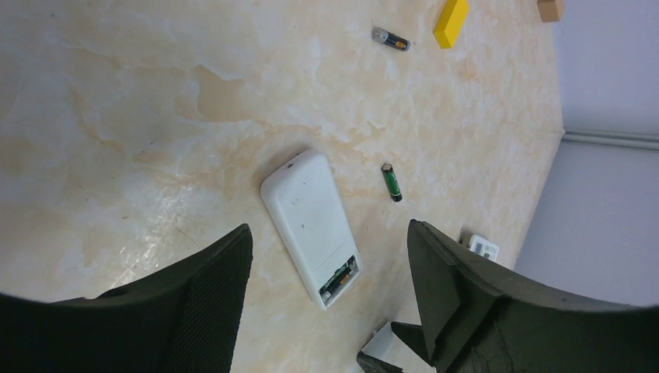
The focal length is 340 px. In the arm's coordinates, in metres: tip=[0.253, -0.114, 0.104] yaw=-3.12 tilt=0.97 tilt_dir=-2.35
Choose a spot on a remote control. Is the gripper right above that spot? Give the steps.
Remote control: pixel (307, 217)
Where the gripper would land: (230, 191)
Error right in the image ~ 0.047 m
Error up in the image ~ -0.025 m
Image right, in the arm's axes = (cos(yaw), sin(yaw)) = (cos(-3.12), sin(-3.12)) = (-1.000, -0.022)
Image up, in the arm's axes = (-sin(yaw), cos(yaw)) = (0.022, -1.000)
Move = error right * image right + error up * image up = 0.047 * (-1.000, -0.022) + (-0.025) * (0.022, -1.000) = (-0.048, 0.024) m
Target = tip + move = (0.253, -0.114) + (-0.048, 0.024) = (0.205, -0.090) m
Distance to move = sqrt((-0.048)**2 + 0.024**2) = 0.054 m
Lined up (within 0.02 m)? 0.054 >= 0.02, so no
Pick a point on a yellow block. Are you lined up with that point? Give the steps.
Yellow block: pixel (451, 22)
Where the gripper would land: (230, 191)
Error right in the image ~ 0.235 m
Error up in the image ~ 0.130 m
Image right, in the arm's axes = (cos(yaw), sin(yaw)) = (cos(-3.12), sin(-3.12)) = (-1.000, -0.022)
Image up, in the arm's axes = (-sin(yaw), cos(yaw)) = (0.022, -1.000)
Move = error right * image right + error up * image up = 0.235 * (-1.000, -0.022) + 0.130 * (0.022, -1.000) = (-0.232, -0.135) m
Target = tip + move = (0.253, -0.114) + (-0.232, -0.135) = (0.021, -0.249) m
Distance to move = sqrt((-0.232)**2 + (-0.135)**2) = 0.268 m
Lined up (within 0.02 m)? 0.268 >= 0.02, so no
